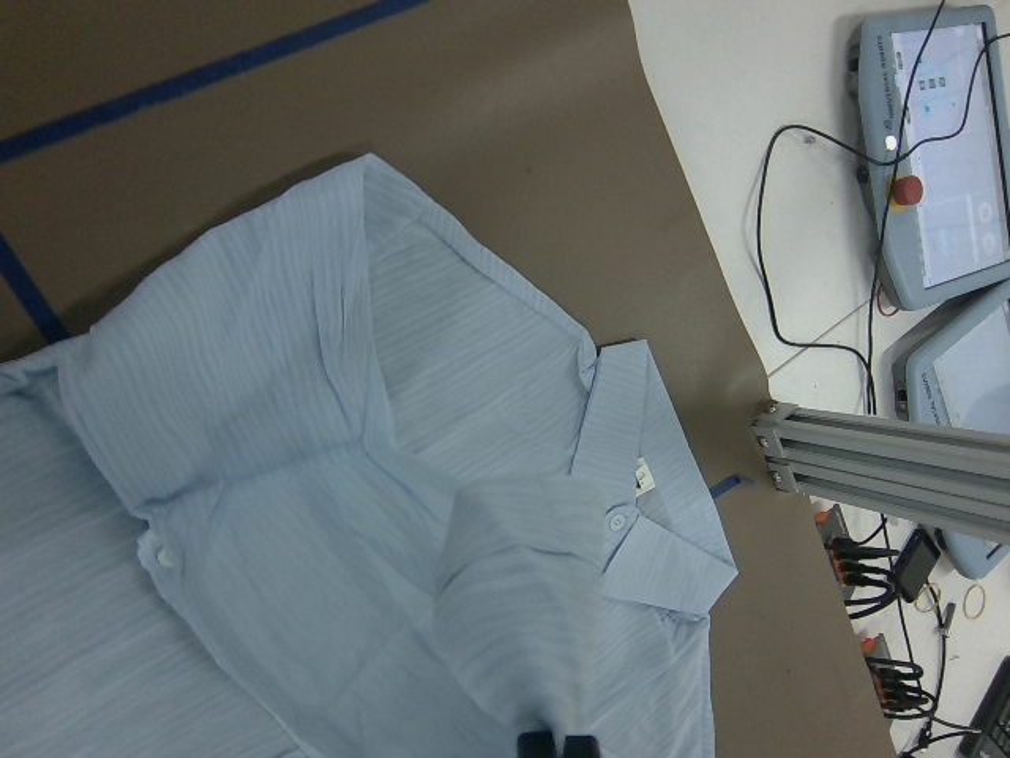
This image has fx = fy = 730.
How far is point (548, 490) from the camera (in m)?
0.213
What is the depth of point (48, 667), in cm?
36.5
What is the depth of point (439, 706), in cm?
46.6
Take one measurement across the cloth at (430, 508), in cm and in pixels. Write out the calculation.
Real span ≈ 33.5 cm
Endpoints: (196, 632), (661, 387)
Apparent span = √((661 - 196)² + (632 - 387)²) = 526 px
